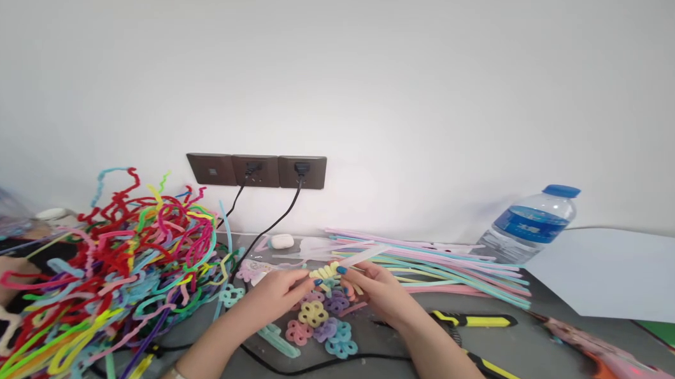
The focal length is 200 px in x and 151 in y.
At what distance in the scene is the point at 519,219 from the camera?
14.91 inches

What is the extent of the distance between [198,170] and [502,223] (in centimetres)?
55.3

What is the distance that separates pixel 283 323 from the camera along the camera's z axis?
28.2 centimetres

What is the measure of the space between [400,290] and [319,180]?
0.805ft

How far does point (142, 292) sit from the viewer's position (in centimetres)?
20.4

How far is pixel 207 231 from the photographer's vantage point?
0.914ft

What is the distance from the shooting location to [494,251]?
16.76 inches

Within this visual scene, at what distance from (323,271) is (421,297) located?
0.631 ft

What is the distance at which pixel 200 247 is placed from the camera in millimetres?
274

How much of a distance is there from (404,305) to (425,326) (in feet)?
0.10

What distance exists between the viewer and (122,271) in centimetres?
18.9

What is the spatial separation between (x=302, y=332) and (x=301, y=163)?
0.34 meters

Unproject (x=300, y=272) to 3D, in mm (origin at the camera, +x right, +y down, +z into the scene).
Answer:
(-53, 159, 272)

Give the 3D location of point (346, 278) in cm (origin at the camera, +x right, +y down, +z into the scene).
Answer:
(1.2, 16.4, 27.4)

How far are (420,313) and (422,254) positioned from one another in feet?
0.54

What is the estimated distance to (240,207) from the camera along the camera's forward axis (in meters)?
0.43

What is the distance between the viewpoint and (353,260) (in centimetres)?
30.0

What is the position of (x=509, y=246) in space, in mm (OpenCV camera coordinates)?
(292, 134, 413)
